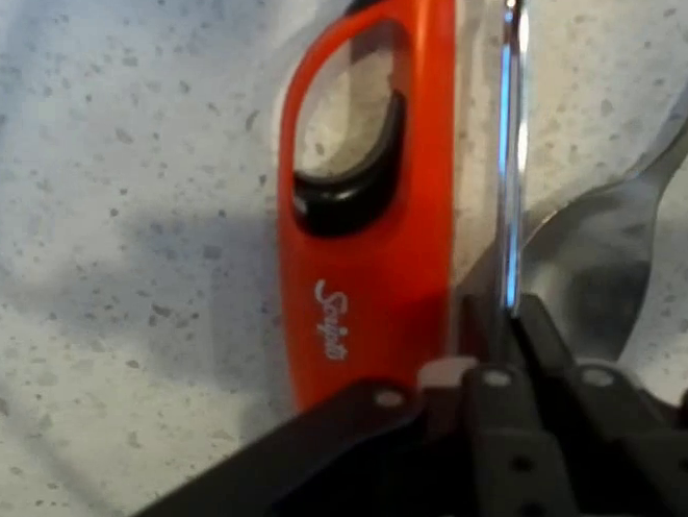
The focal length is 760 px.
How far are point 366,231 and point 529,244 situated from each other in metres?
0.045

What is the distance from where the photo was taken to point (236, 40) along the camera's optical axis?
0.547 ft

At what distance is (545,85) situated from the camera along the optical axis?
17.8cm

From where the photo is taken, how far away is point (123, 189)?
17.9 cm

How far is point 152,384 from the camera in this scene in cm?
20.4

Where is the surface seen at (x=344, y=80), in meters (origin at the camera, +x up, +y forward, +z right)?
(0.040, 0.172, 0.000)

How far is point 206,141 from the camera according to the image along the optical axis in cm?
17.6

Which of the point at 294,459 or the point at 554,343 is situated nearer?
the point at 294,459

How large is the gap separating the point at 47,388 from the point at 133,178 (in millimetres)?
64

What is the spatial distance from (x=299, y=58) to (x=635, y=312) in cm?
10.4

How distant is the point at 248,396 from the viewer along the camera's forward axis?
0.209m

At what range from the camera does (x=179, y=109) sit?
172 millimetres

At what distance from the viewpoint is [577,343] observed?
193mm

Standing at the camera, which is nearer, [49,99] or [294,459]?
[294,459]

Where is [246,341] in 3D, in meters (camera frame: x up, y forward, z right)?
(-0.022, 0.201, -0.026)

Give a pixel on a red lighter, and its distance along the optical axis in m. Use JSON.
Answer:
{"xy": [366, 301], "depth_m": 0.165}

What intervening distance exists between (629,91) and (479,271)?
56 millimetres

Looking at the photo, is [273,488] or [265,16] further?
[265,16]
